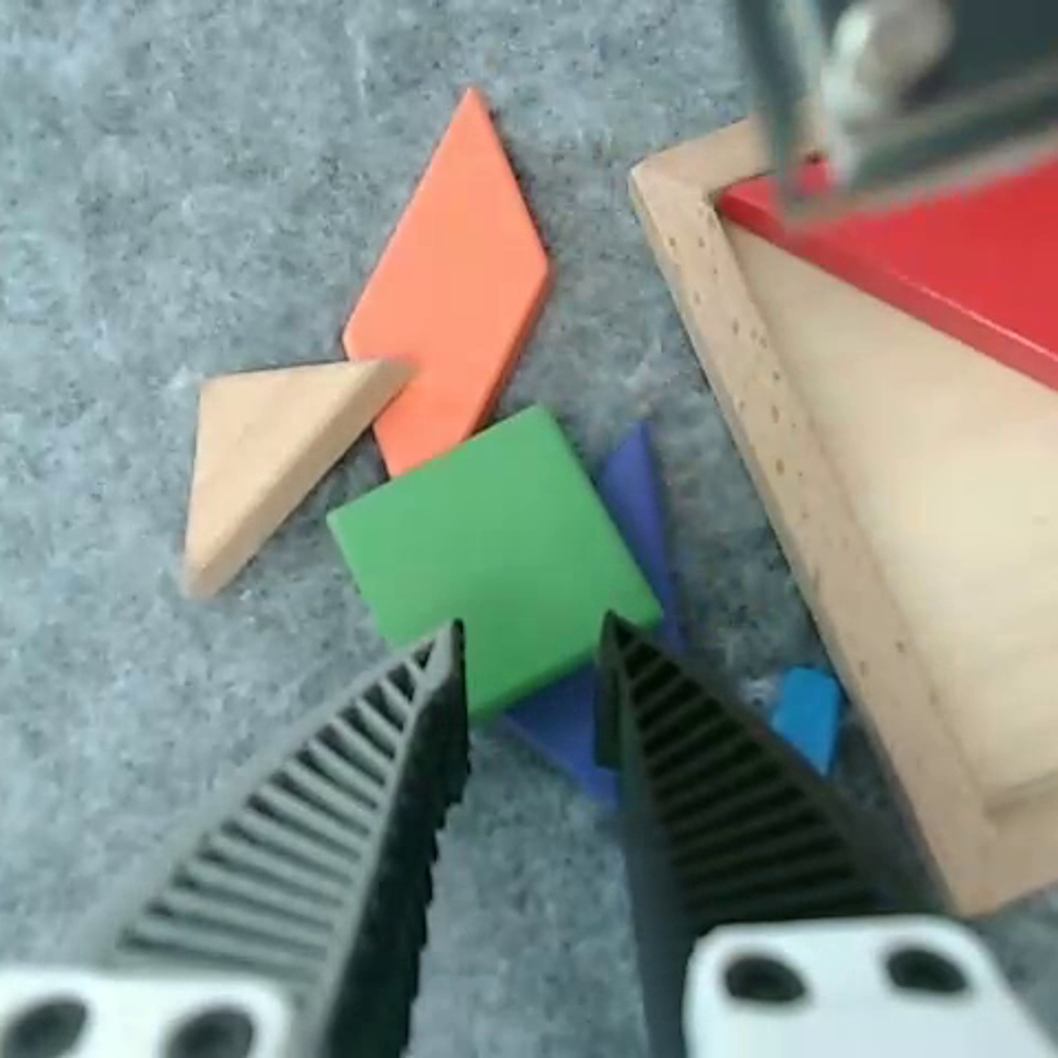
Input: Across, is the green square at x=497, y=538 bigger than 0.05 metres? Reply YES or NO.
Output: NO
